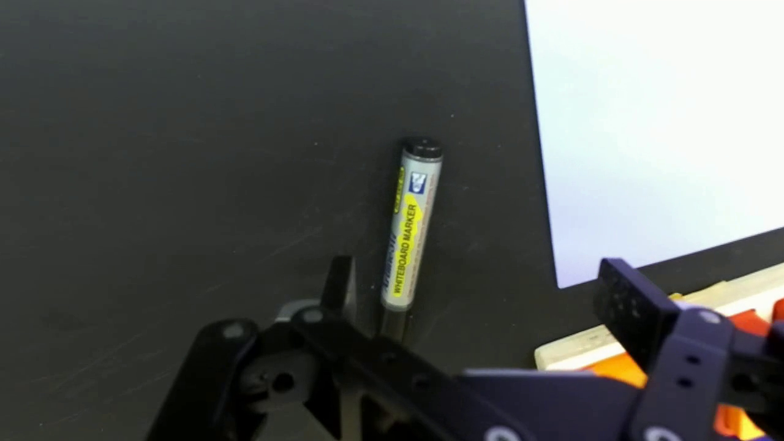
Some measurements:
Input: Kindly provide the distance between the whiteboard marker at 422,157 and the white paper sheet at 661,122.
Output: 0.125 metres
